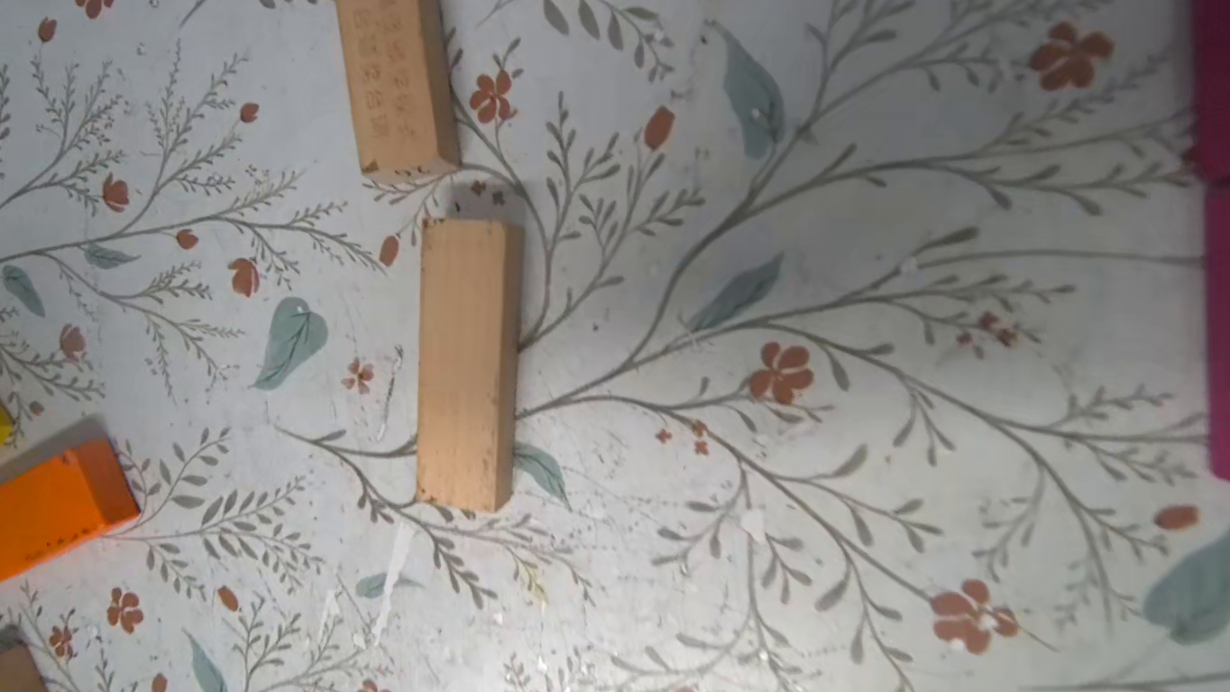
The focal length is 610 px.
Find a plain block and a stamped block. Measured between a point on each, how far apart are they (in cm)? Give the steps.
Plain block: pixel (466, 362), depth ≈ 16.8 cm
Stamped block: pixel (389, 20), depth ≈ 16.1 cm
Difference in the image plane ≈ 8.6 cm
Depth difference = 16.8 − 16.1 = 0.7 cm
Straight-line distance = √(difference in the image plane² + depth difference²) = √(8.6² + 0.7²) = 8.6 cm
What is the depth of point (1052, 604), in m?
0.15
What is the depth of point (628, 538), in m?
0.18
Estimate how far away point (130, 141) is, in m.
0.20
